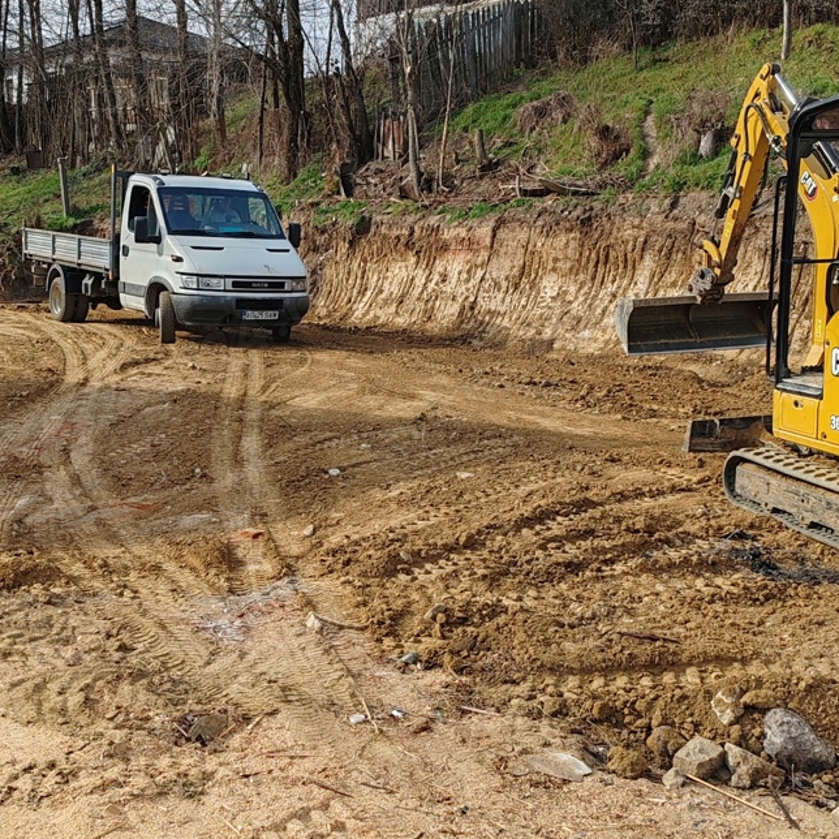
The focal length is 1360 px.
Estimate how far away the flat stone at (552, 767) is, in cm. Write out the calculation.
Endpoints: (522, 757), (591, 773)
Real span ≈ 20.7 cm
Apparent span = √((591 − 522)² + (773 − 757)²) = 71 px
Depth = focal length × real span / apparent span = 1360 × 20.7 / 71 = 396.5 cm
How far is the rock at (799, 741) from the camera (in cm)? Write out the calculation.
Endpoints: (766, 712), (826, 771)
Real span ≈ 25.2 cm
Apparent span = √((826 − 766)² + (771 − 712)²) = 84 px
Depth = focal length × real span / apparent span = 1360 × 25.2 / 84 = 408.0 cm
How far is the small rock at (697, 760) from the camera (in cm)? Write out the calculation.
Endpoints: (672, 759), (726, 759)
Real span ≈ 15.9 cm
Apparent span = 726 − 672 = 54 px
Depth = focal length × real span / apparent span = 1360 × 15.9 / 54 = 400.4 cm
